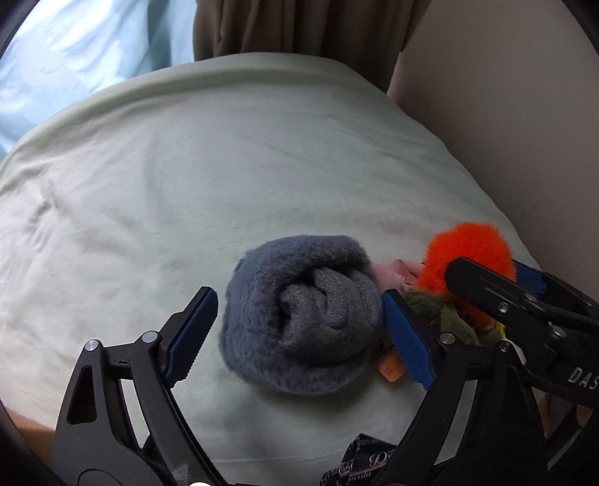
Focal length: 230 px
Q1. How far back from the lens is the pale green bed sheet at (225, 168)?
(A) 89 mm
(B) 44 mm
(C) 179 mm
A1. C

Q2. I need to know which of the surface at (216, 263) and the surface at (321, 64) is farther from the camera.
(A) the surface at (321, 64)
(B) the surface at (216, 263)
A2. A

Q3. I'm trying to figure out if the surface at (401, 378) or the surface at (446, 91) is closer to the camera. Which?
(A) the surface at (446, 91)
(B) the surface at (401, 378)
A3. B

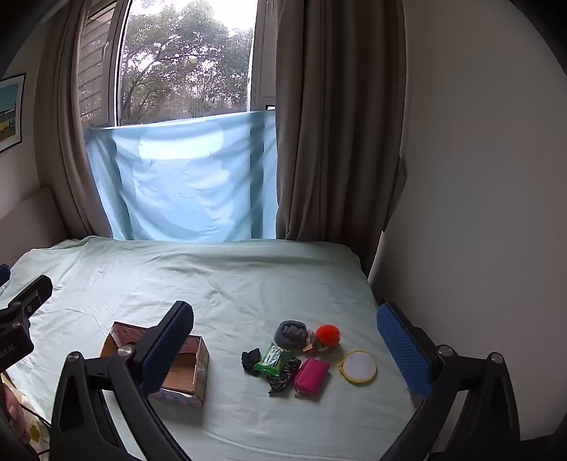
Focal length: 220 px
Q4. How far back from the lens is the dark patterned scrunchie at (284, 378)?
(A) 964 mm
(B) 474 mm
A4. B

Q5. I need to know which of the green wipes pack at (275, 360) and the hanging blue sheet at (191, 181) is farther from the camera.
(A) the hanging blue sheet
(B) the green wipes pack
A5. A

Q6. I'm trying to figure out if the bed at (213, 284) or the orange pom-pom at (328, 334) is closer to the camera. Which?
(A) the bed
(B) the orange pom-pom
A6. B

